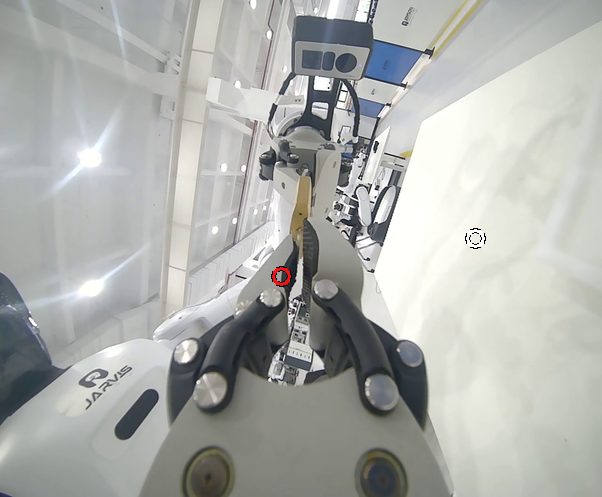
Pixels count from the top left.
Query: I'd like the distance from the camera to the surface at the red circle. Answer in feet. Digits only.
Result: 0.3
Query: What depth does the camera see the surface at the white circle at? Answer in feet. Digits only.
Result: 1.2
